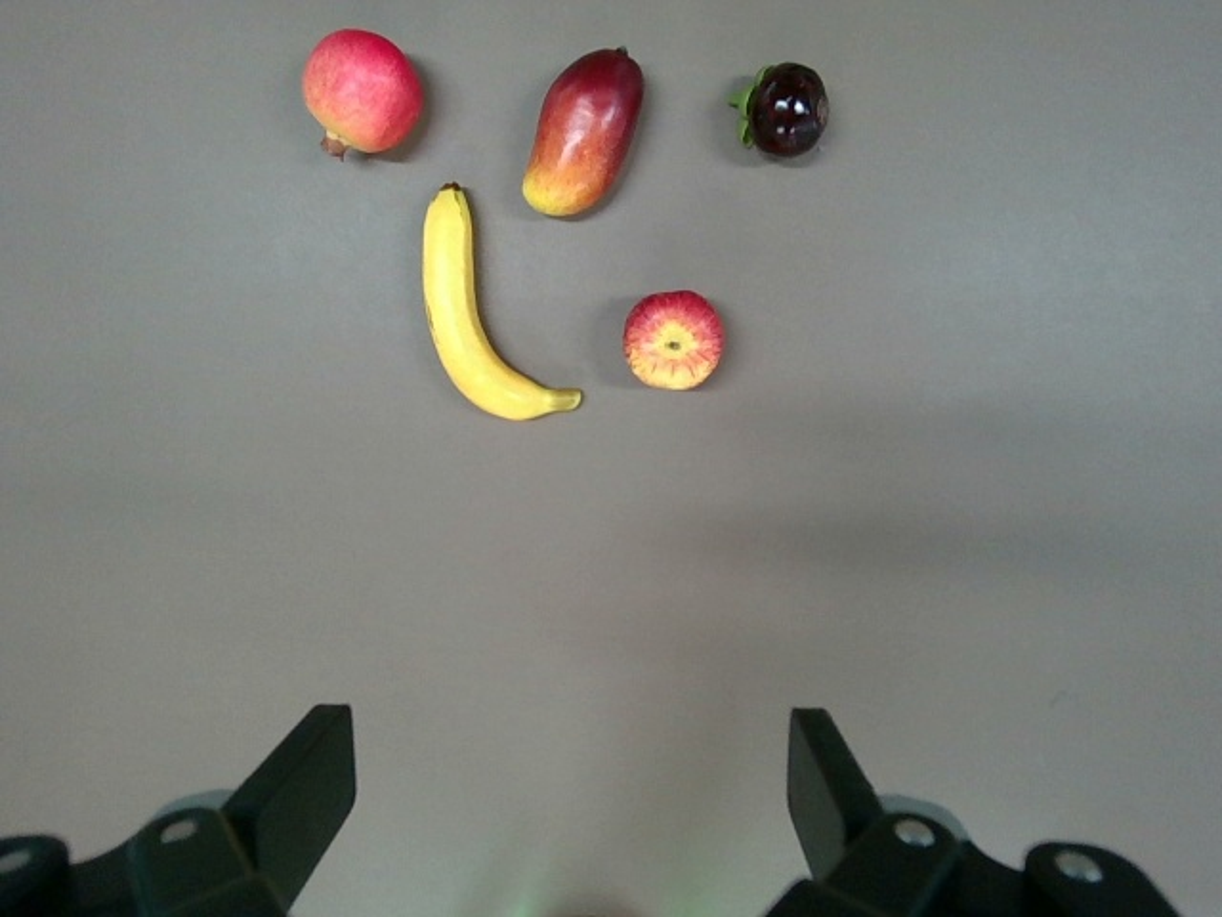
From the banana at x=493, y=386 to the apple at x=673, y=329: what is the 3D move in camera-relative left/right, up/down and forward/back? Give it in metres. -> 0.135 m right, 0.037 m up and 0.040 m back.
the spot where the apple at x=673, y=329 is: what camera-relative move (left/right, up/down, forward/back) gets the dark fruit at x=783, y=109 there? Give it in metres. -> 0.075 m left, 0.148 m down and 0.024 m forward.
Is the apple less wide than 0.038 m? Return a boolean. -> False
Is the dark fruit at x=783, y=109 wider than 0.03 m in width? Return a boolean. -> True
